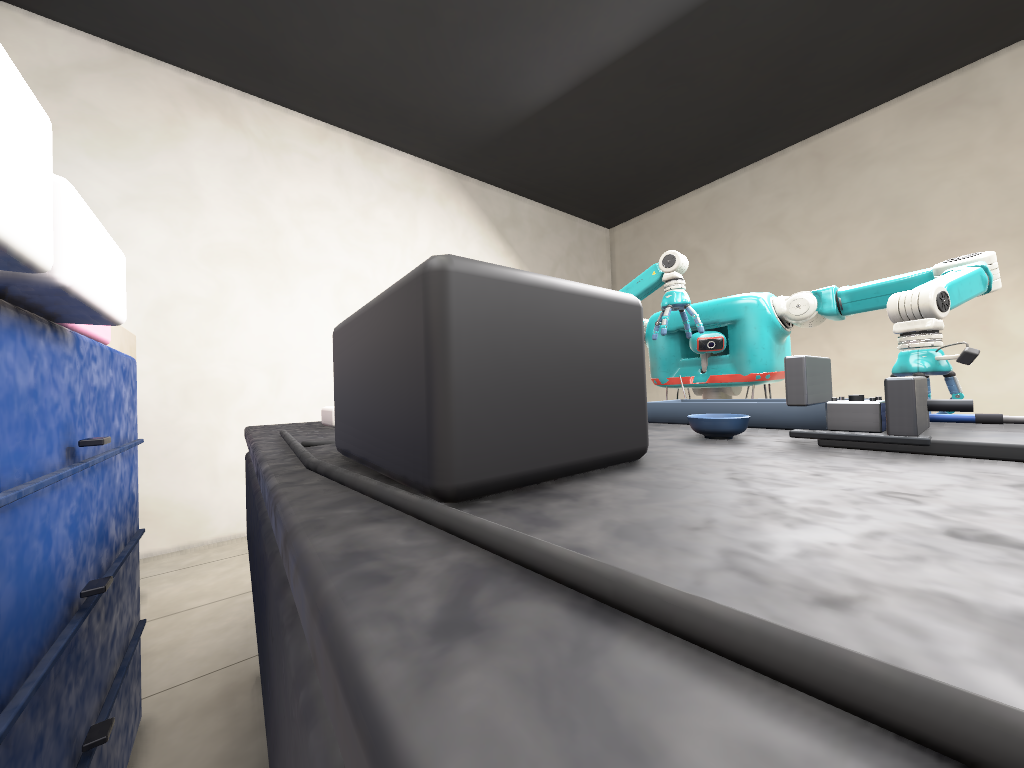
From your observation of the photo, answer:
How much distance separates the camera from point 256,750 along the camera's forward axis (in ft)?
3.125

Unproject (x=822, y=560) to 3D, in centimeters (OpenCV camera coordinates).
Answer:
(15.1, 8.6, 17.8)

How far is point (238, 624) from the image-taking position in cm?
149.3

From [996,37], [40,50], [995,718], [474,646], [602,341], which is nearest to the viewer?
[995,718]

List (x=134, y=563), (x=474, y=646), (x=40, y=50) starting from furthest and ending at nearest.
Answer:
(x=40, y=50) > (x=134, y=563) > (x=474, y=646)

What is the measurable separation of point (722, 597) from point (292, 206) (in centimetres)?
336.7

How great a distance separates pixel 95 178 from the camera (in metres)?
2.106

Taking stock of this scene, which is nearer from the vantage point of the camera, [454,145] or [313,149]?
[313,149]

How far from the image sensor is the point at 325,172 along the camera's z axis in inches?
111.98

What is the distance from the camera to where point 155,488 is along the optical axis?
86.90 inches

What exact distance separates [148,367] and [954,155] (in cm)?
553.4

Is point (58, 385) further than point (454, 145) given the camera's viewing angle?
No

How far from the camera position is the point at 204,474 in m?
2.345

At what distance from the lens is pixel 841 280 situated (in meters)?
3.079

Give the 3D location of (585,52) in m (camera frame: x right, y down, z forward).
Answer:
(0.469, -2.113, 2.340)

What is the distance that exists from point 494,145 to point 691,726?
3782 millimetres

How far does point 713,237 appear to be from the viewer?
12.761ft

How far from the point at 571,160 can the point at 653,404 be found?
10.999 ft

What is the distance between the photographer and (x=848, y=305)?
1012 millimetres

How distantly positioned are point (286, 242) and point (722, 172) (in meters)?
4.073

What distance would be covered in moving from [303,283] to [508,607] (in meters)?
3.119

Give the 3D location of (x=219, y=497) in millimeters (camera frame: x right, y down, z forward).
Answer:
(-1902, 738, 2386)
